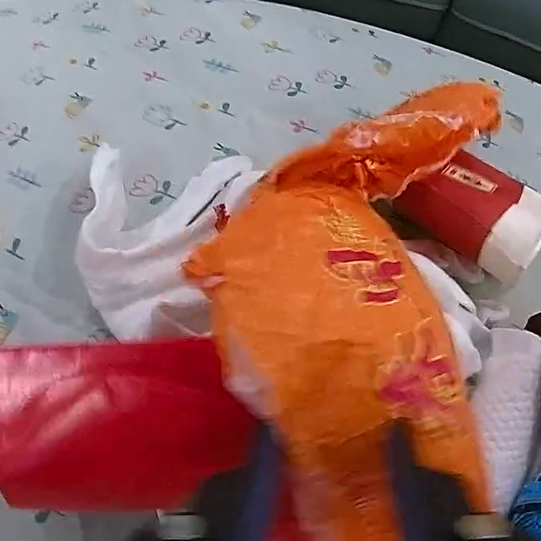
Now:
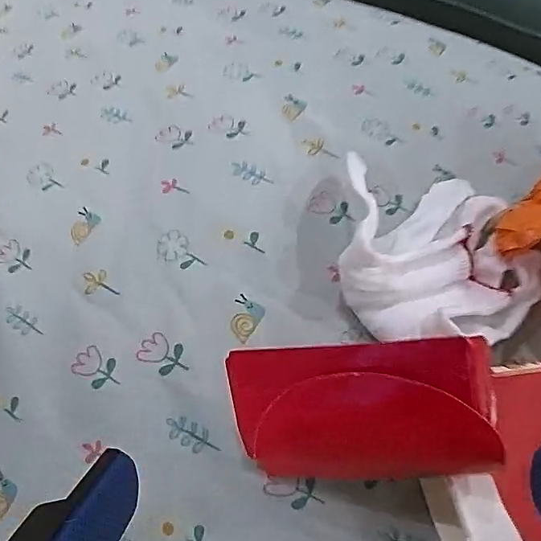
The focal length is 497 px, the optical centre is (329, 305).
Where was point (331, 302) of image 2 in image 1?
[80, 303]
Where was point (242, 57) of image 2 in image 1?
[41, 61]
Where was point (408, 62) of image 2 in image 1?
[213, 39]
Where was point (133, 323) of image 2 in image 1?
out of view
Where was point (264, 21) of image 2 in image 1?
[74, 20]
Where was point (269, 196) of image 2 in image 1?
[36, 200]
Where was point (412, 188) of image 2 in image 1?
[185, 172]
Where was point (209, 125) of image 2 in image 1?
out of view
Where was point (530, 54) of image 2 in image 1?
[412, 25]
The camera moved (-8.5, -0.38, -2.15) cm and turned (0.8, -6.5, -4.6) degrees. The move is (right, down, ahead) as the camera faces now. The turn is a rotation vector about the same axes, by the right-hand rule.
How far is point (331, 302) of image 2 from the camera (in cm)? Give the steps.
In image 1: (80, 303)
Lens distortion: too large to triangulate
Estimated depth ≈ 22.7 cm
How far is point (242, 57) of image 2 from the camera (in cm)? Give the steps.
In image 1: (41, 61)
Lens distortion: too large to triangulate
Estimated depth ≈ 29.6 cm
